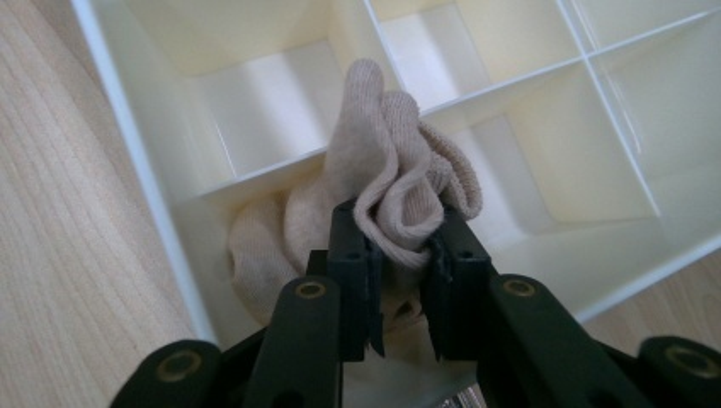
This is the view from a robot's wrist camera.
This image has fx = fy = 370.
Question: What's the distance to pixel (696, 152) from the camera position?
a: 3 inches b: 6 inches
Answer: b

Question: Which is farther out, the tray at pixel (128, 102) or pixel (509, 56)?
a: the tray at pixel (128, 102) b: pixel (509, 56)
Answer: b

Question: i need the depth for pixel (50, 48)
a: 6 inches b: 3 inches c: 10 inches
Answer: a

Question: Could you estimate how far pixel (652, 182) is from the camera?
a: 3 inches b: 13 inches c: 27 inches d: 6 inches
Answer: d

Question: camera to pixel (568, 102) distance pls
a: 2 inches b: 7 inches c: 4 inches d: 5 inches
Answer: d

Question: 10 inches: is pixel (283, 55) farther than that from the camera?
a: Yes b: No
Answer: b

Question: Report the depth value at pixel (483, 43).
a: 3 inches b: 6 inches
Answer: b

